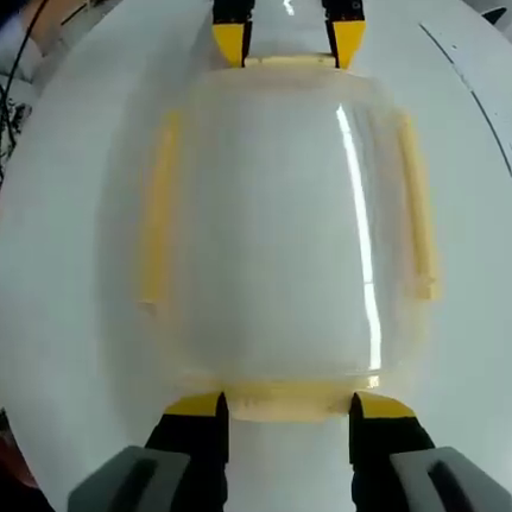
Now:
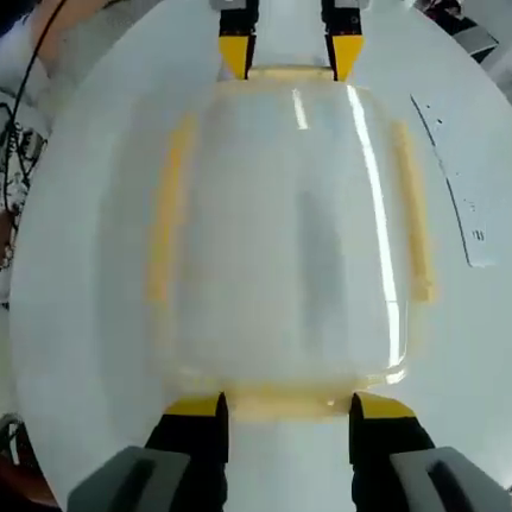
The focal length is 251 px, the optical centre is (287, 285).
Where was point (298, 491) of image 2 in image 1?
[308, 483]
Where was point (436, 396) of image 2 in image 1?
[497, 338]
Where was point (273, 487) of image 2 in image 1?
[270, 477]
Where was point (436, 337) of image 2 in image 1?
[490, 254]
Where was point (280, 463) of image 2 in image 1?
[279, 441]
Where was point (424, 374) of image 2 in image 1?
[482, 304]
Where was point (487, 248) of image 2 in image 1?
out of view
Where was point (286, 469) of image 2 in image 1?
[289, 450]
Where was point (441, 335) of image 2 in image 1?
[495, 252]
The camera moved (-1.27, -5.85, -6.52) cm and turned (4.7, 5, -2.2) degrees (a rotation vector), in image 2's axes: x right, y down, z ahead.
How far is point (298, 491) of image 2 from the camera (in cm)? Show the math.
Same point in image 1: (308, 483)
Lens distortion: too large to triangulate
Estimated depth: about 17.8 cm
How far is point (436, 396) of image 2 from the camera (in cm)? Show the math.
Same point in image 1: (497, 338)
Lens distortion: too large to triangulate
Estimated depth: about 21.1 cm
